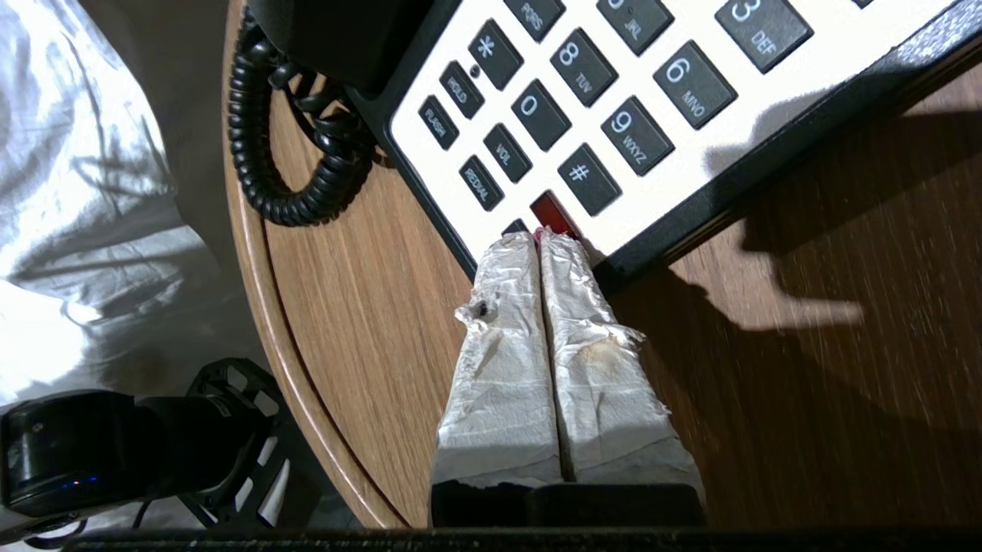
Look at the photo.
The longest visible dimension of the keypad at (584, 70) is 15 millimeters.
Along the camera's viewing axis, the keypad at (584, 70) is 111 millimeters out.
